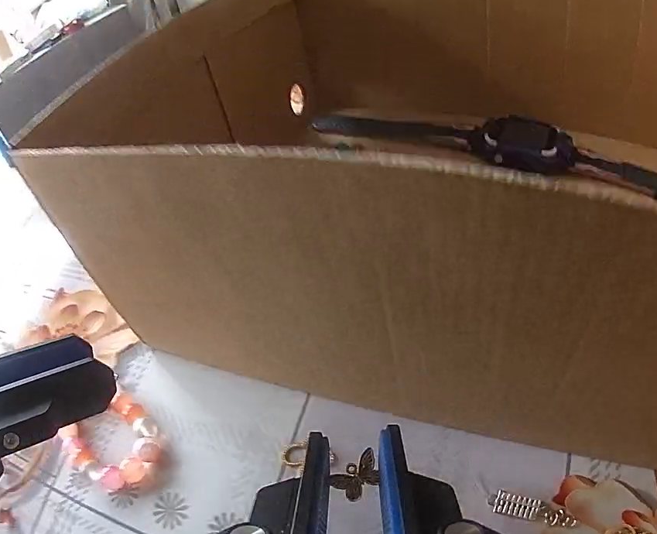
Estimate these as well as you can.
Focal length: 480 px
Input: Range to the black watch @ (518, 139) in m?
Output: 0.247
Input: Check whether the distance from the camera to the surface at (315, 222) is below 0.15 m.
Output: Yes.
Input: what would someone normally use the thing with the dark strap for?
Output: it's worn on the wrist to tell the time.
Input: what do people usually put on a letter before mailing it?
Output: a postage stamp
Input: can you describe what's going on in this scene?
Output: an open cardboard box sits on a pale, patterned surface, with a dark watch resting near its rim. a beaded bracelet and some small metal trinkets lie in front of it. dark gripper fingers reach in from the bottom, around a little winged charm.
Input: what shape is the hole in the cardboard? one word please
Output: round
